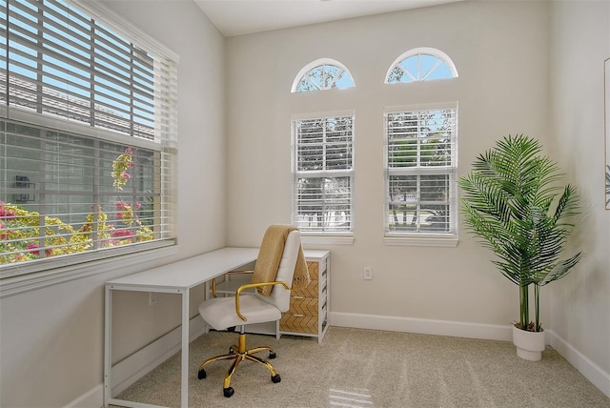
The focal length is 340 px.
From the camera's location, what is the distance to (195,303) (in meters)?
3.13

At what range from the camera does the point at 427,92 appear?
10.4 feet

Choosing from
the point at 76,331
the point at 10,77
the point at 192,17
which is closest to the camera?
the point at 10,77

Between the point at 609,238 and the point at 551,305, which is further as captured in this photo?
the point at 551,305

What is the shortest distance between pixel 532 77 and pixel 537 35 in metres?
0.36

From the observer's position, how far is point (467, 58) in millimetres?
3080

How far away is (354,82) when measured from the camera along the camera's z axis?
3359 millimetres

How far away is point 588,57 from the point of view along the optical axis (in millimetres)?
2391

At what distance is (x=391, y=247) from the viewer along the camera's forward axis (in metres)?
3.26

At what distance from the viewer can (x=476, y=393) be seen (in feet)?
7.14

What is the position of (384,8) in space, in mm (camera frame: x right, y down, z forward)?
(747, -1839, 3176)

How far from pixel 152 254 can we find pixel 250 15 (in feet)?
7.94

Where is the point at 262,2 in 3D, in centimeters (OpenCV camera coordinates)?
(-39, -183, 307)

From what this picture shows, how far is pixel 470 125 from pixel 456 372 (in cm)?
207

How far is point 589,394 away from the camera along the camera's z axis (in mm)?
2168

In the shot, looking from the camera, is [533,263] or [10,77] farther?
[533,263]

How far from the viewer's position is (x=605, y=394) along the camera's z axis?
215 centimetres

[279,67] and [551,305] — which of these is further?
[279,67]

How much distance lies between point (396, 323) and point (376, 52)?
2.62 m

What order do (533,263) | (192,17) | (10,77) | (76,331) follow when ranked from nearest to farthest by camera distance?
1. (10,77)
2. (76,331)
3. (533,263)
4. (192,17)

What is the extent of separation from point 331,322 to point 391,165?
1663 millimetres

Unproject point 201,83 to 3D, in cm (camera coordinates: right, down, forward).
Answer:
(-98, -114, 320)

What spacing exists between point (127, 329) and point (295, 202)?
1.88 m
